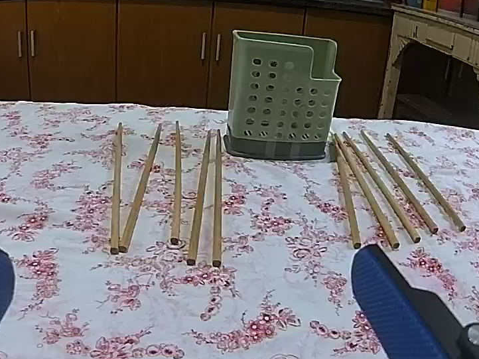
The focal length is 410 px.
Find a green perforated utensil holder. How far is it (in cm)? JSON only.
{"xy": [284, 81], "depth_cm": 44.8}
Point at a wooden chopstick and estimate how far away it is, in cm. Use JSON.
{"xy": [391, 138], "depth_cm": 57.0}
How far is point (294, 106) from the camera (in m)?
0.461
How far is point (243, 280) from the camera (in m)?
0.292
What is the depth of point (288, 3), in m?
1.524
